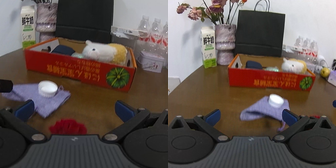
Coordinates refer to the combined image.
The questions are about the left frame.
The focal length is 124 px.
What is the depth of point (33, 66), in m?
0.377
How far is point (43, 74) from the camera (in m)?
0.371
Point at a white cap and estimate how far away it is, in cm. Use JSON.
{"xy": [47, 88], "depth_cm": 25.6}
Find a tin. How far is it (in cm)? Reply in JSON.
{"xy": [150, 61], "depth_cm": 43.0}
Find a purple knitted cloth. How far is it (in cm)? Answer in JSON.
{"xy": [48, 99], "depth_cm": 24.4}
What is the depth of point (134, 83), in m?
0.346
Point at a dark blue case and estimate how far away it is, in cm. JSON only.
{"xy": [62, 50], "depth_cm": 42.4}
